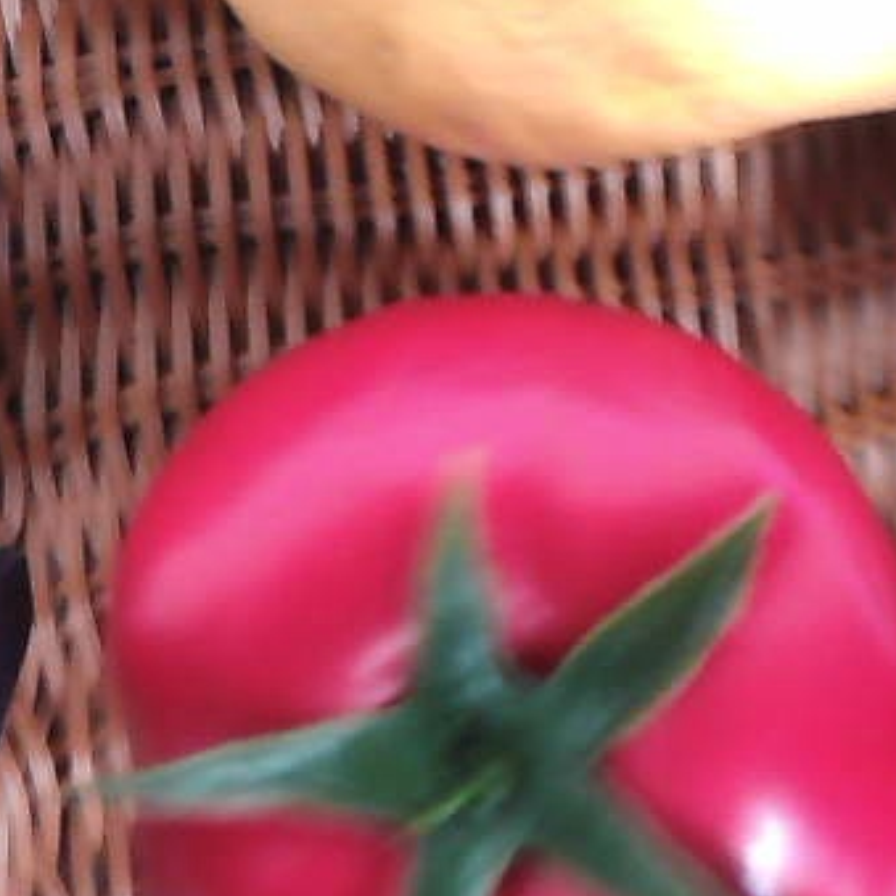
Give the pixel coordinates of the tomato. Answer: (527, 633)
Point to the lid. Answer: lid not visible
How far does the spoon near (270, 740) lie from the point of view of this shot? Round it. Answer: not in the image
